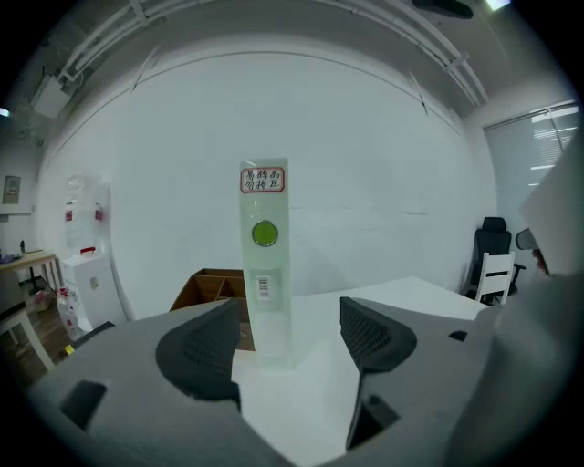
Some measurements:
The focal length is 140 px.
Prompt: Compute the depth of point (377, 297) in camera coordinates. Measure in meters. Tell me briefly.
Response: Relative to the camera, point (377, 297) sits at a depth of 0.388m.

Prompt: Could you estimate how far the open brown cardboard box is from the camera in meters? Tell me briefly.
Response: The open brown cardboard box lies at roughly 0.314m from the camera.

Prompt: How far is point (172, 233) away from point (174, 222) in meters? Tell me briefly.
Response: distance from point (172, 233) to point (174, 222) is roughly 0.060m

